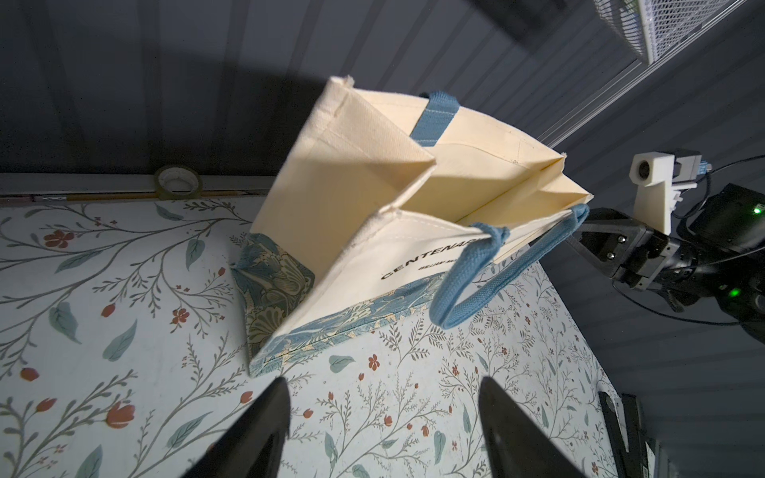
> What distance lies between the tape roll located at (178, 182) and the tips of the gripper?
0.327m
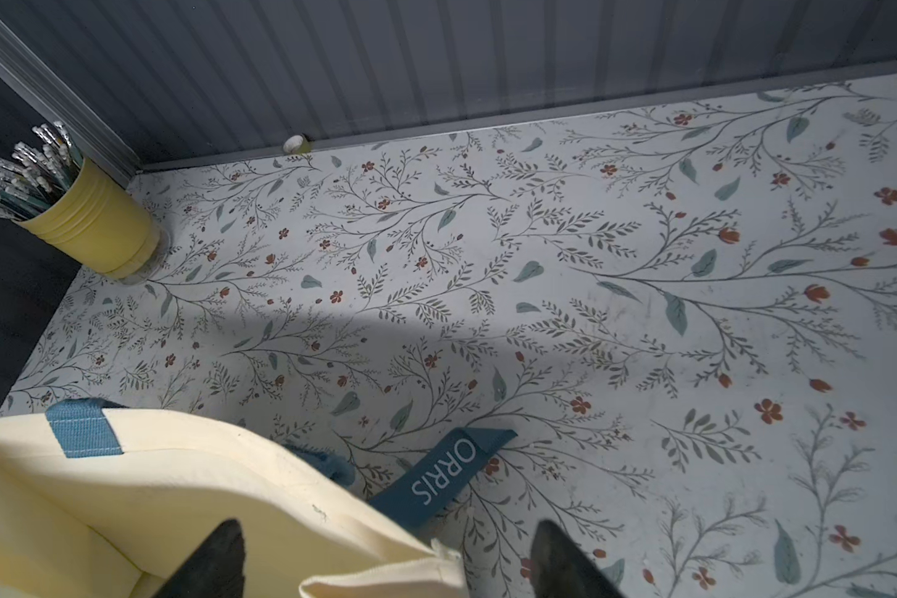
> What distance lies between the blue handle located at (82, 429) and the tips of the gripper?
0.190m
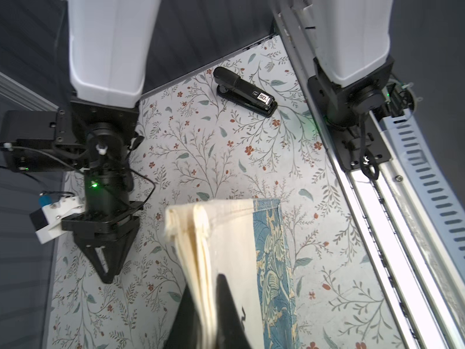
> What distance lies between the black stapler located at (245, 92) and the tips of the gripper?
0.392m
